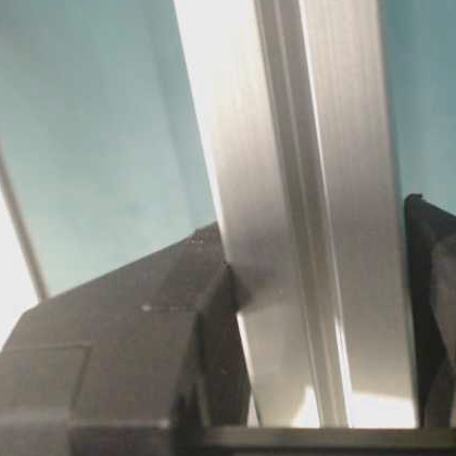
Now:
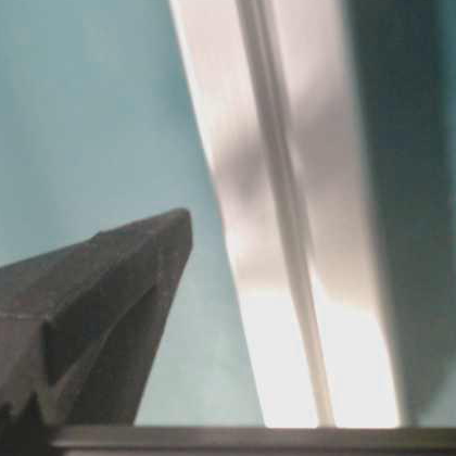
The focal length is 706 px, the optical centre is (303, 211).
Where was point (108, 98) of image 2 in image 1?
out of view
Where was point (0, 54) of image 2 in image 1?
out of view
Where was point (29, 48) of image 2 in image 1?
out of view
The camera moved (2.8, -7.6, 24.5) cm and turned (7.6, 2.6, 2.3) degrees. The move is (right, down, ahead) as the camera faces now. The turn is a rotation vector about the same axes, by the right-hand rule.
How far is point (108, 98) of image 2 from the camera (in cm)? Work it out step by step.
In image 1: out of view, so can't triangulate
Estimated depth ≈ 20.0 cm
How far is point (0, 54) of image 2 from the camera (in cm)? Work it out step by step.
In image 1: out of view, so can't triangulate
Estimated depth ≈ 19.7 cm
